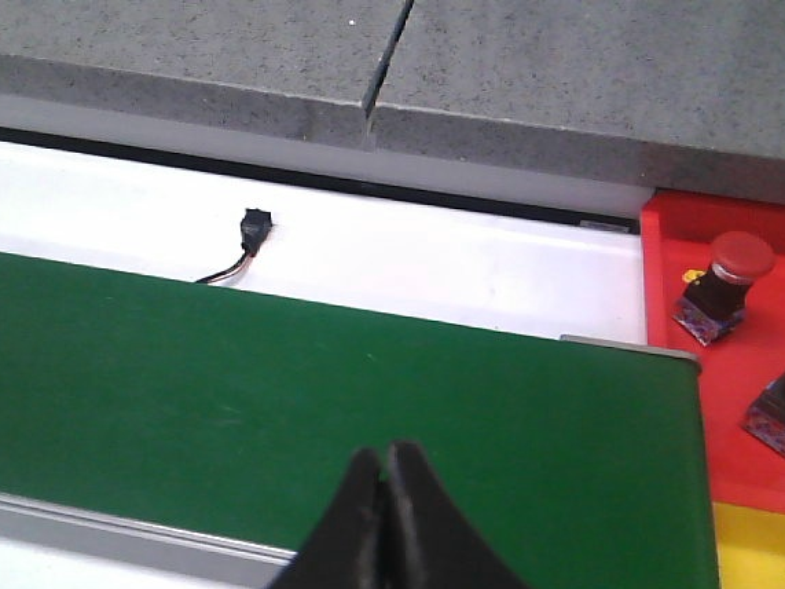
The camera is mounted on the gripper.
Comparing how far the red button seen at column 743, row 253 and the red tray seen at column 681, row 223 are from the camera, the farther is the red tray.
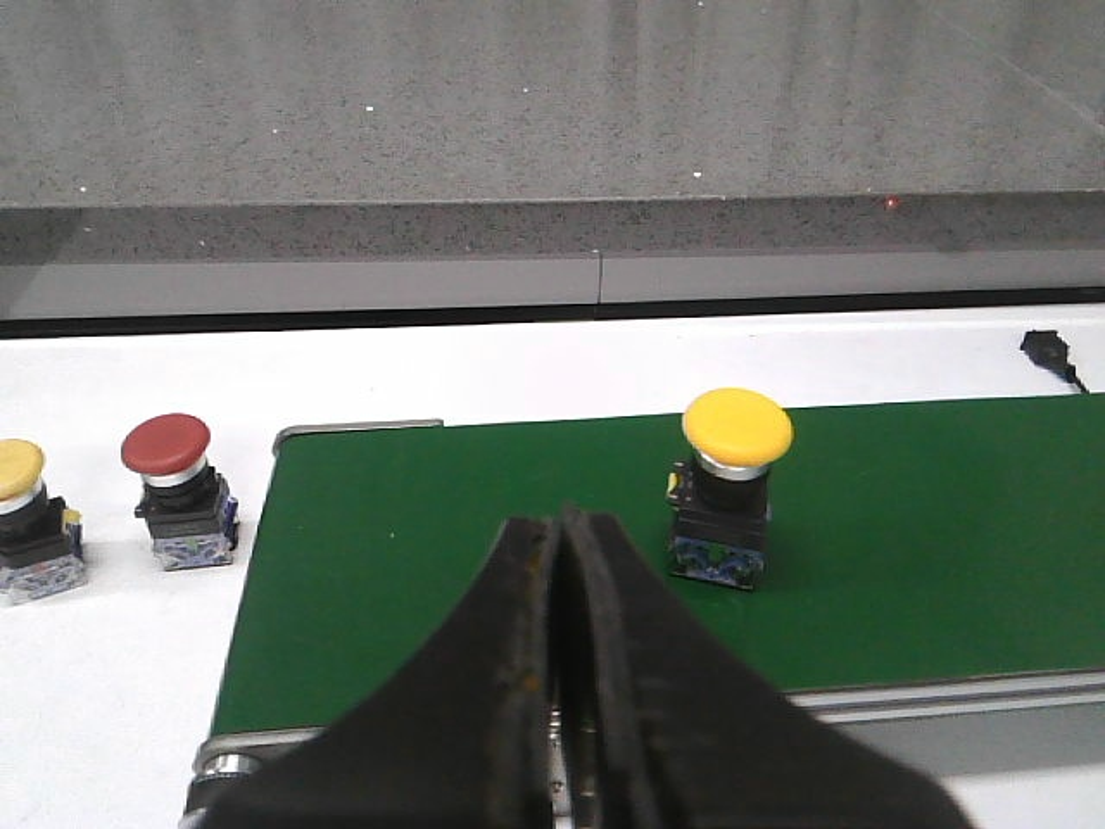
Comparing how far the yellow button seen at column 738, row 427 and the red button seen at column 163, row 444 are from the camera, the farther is the red button.
